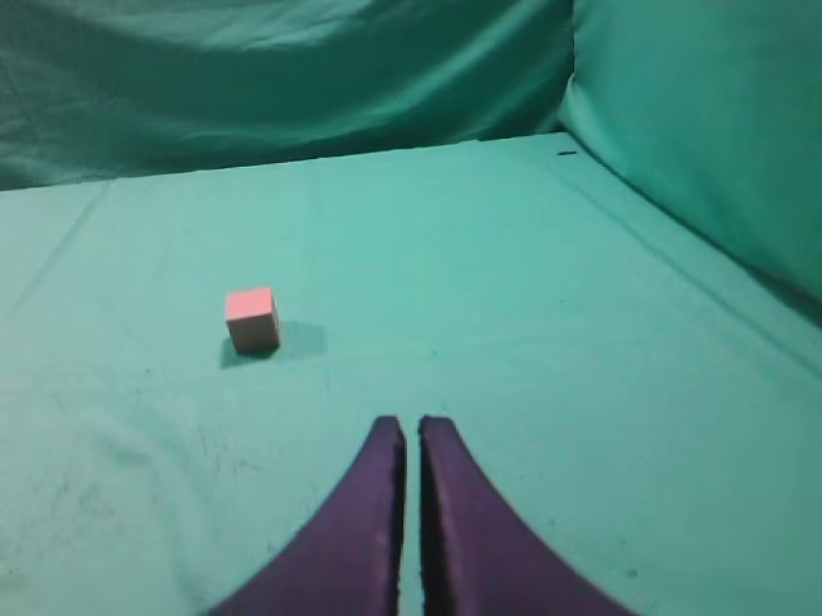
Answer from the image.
### Width across the cube block, please. [cm] Digits only.
3.1

